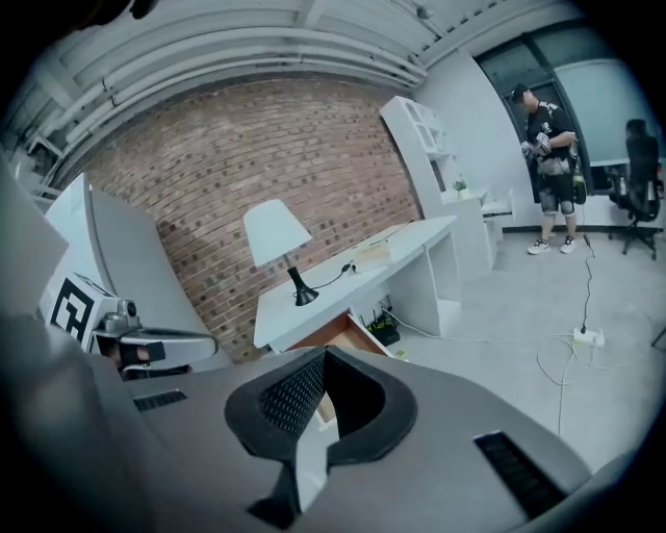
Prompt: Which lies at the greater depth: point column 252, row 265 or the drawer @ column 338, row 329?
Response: point column 252, row 265

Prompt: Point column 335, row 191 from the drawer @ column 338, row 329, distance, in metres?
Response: I'd say 0.973 m.

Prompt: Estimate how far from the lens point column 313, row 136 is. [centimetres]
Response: Approximately 102.2 cm.

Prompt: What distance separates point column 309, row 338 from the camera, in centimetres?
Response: Maybe 59.6 cm.

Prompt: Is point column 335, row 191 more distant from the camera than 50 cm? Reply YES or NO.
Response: YES

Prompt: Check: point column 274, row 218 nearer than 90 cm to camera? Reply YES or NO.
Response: YES

